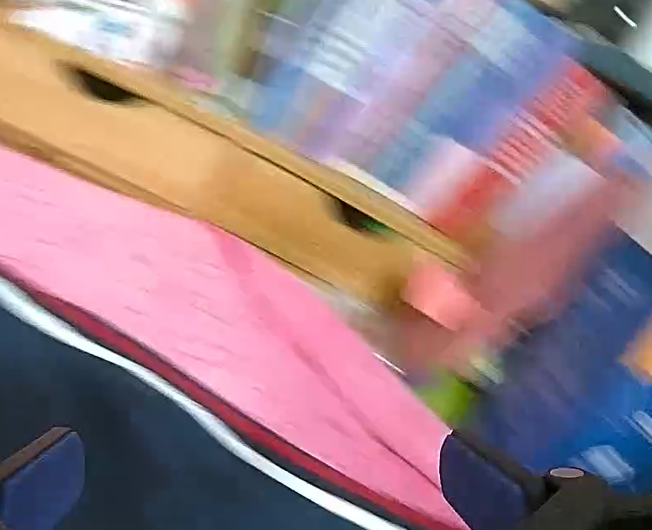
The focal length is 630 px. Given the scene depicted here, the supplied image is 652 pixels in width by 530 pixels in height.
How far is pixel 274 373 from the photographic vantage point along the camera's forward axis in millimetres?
353

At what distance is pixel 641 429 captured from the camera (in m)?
0.343

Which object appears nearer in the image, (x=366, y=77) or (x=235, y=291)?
(x=235, y=291)

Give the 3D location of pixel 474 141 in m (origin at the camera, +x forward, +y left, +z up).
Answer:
(0.574, -0.140, 0.115)

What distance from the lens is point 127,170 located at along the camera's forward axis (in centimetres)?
48.0

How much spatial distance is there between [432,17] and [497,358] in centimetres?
28.7

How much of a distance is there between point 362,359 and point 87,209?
0.208 metres

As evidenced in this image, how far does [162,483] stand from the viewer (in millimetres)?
208

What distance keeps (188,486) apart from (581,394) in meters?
0.249

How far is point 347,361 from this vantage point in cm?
40.9

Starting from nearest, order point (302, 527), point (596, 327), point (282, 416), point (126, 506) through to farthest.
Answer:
point (126, 506) → point (302, 527) → point (282, 416) → point (596, 327)

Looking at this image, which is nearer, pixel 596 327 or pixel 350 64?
pixel 596 327

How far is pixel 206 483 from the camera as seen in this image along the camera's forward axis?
8.62 inches

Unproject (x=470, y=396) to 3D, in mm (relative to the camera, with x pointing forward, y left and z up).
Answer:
(451, -108, -96)

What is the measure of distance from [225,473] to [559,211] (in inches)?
13.81

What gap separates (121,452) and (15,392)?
1.75 inches

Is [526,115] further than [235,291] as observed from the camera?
Yes

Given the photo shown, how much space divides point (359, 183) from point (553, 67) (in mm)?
219

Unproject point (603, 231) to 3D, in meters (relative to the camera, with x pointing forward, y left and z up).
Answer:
(0.402, -0.190, 0.024)

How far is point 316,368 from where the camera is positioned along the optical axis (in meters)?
0.383

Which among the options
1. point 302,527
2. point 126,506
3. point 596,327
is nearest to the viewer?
point 126,506

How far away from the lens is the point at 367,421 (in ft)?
1.185

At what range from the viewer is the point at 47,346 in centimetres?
23.5
